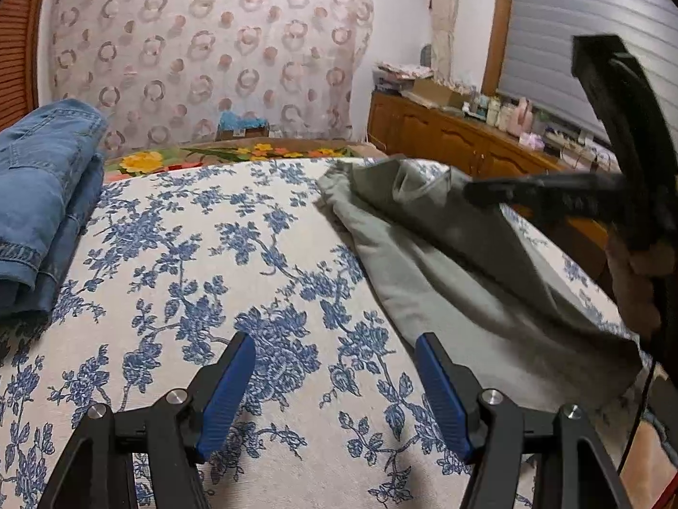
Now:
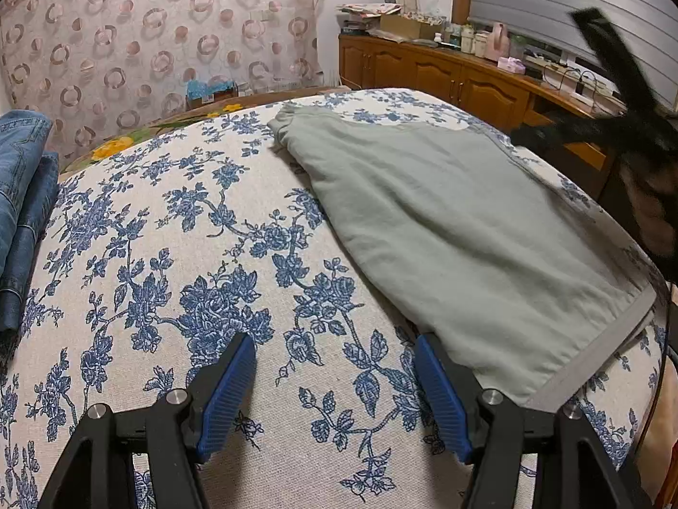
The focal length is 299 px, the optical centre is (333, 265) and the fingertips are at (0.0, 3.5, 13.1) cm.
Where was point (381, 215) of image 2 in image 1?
[414, 281]
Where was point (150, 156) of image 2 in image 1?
[200, 184]
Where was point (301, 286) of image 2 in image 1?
[345, 330]
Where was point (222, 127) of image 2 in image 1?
[270, 172]
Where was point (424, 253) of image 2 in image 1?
[447, 316]
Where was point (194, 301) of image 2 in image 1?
[248, 328]
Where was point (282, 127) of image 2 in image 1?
[329, 188]
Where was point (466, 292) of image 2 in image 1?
[477, 350]
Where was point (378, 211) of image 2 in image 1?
[412, 277]
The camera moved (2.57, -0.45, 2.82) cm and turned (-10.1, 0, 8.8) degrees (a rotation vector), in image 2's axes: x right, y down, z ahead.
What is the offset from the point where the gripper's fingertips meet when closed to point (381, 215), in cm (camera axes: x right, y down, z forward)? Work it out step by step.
Match in image 1: (414, 281)
Lens distortion: small
With the camera's turn undone = (414, 281) rotated by (10.1, 0, -8.8) degrees = (412, 216)
Shift in x = 412 − 381 = 31 px
Pixels from centre = 412 − 333 = 79 px
Depth = (focal length × move right − pixels from centre × move ahead) / shift = (299 × 2.57 − 79 × 2.82) / 31 = (768.43 − 222.78) / 31 = 545.65 / 31 = 17.6 cm
Right of the camera = (x − centre x) × depth / focal length = (381 − 333) × 17.6 / 299 = 2.8 cm
Down from the camera = (y − centre y) × depth / focal length = (215 − 265) × 17.6 / 299 = -2.9 cm
From the fingertips = (right, down, depth) − fingertips = (2.8, -2.9, 17.6) − (0.0, 3.5, 13.1) = (2.8, -6.4, 4.5) cm
Between the fingers? no
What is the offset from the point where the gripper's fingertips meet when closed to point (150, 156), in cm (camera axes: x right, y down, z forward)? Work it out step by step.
Match in image 1: (200, 184)
Lens distortion: too large to triangulate
Depth by eye ≈ 24.9 cm
Right of the camera ≈ -18.7 cm
Down from the camera ≈ -11.2 cm
From the fingertips = (right, down, depth) − fingertips = (-18.7, -11.2, 24.9) − (0.0, 3.5, 13.1) = (-18.7, -14.7, 11.8) cm
Between the fingers? no
